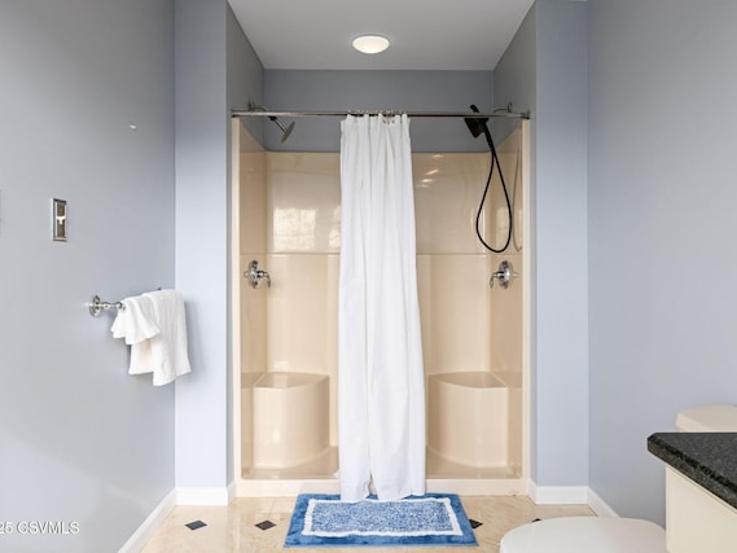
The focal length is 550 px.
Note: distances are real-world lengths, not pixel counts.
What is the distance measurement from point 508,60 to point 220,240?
1.93 metres

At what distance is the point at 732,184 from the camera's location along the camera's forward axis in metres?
1.53

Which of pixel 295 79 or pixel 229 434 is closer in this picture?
pixel 229 434

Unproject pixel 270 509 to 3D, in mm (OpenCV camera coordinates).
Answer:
(-461, 1094, 2569)

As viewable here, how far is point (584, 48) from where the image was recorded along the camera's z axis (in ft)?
8.51

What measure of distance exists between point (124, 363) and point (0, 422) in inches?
27.7

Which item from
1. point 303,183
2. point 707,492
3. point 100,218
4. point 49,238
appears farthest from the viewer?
point 303,183

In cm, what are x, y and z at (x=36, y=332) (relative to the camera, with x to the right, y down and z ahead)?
(-91, 15, 151)

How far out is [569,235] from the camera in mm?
2583

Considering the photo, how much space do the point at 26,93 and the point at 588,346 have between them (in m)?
2.39

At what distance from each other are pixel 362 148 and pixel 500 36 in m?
1.11

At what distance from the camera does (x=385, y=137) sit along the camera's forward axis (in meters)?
2.64

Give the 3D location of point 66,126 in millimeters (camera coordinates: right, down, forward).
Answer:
(-913, -455, 1670)

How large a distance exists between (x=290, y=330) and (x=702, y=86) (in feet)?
8.47

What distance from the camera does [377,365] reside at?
8.61 feet

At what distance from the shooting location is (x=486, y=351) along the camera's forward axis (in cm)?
353

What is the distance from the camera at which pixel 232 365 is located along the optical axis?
2.68 metres

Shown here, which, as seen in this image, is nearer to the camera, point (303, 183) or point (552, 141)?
point (552, 141)

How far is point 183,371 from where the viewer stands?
234cm

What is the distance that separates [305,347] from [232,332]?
89 centimetres

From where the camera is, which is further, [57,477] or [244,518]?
[244,518]

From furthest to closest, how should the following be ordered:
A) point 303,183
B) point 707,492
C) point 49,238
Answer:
point 303,183, point 49,238, point 707,492

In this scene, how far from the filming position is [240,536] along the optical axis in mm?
2300
